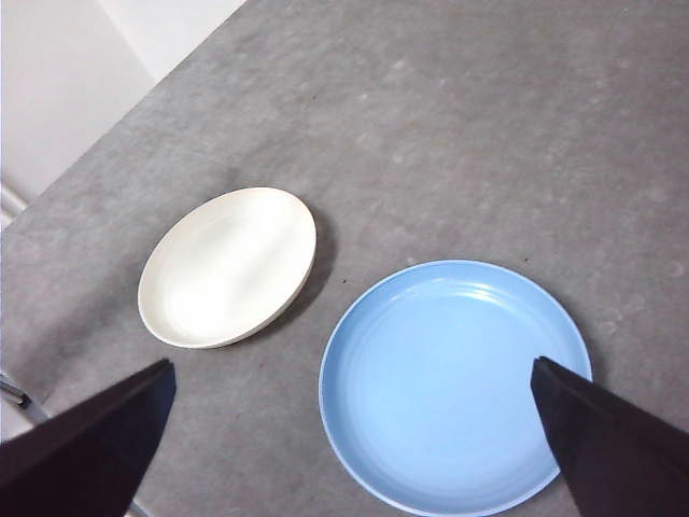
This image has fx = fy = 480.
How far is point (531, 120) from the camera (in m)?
0.520
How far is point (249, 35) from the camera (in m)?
0.842
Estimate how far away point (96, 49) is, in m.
1.149
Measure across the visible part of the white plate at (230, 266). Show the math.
Actual span ≈ 19.4 cm
Edges: (149, 328), (307, 209)
Span in pixels = √((307 − 149)² + (328 − 209)²) = 198 px
